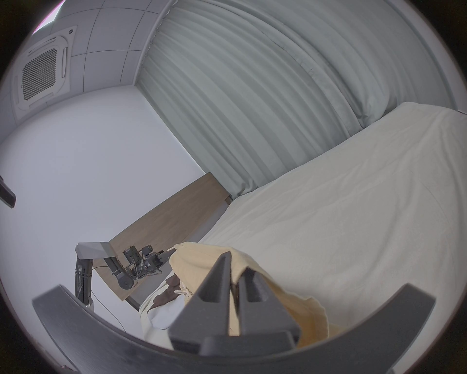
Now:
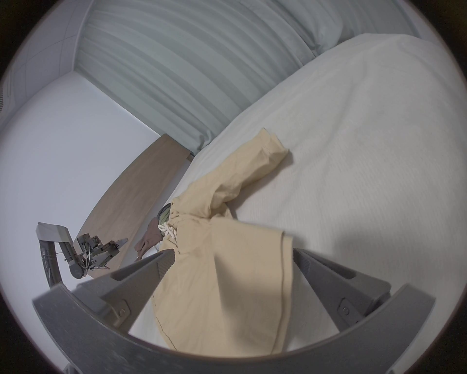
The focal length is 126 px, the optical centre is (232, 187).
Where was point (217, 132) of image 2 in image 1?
[259, 183]
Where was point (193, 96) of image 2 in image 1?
[243, 147]
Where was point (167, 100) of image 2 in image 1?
[219, 144]
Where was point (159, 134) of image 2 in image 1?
[204, 172]
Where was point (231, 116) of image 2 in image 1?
[276, 173]
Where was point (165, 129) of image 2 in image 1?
[211, 169]
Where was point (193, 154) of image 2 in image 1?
[232, 198]
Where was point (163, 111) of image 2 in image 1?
[213, 153]
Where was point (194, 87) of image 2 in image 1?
[247, 140]
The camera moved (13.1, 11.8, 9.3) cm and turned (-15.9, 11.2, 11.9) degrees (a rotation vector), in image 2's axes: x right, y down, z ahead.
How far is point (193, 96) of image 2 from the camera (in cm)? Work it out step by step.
Match in image 1: (243, 147)
Lens distortion: too large to triangulate
Depth by eye ≈ 98.2 cm
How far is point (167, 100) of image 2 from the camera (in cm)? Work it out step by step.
Match in image 1: (219, 144)
Lens distortion: too large to triangulate
Depth by eye ≈ 100.2 cm
